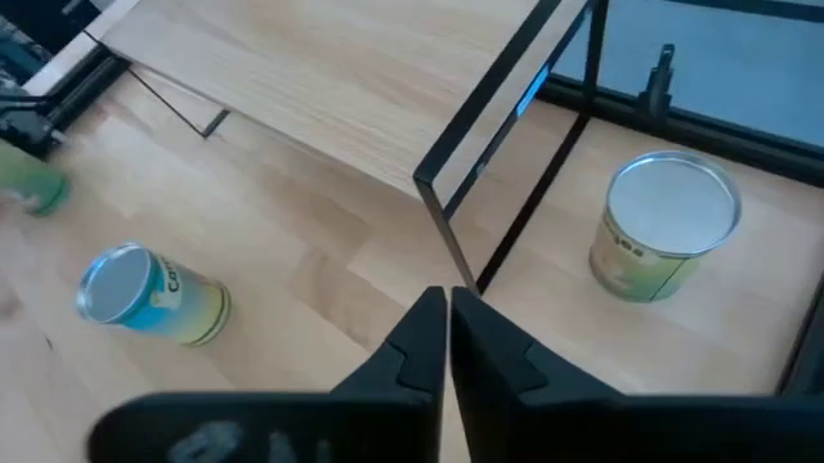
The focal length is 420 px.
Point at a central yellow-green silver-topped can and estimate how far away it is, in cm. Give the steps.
Location: (152, 299)
Edges: (145, 331), (164, 257)
Size in the image = √((164 − 145)² + (331 − 257)²) = 76 px
Real size ≈ 6.1 cm
Depth = focal length × real size ÷ size in the image = 420 × 6.1 ÷ 76 = 33.7 cm
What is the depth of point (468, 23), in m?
0.270
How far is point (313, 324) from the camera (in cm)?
37.1
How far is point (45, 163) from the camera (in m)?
0.533
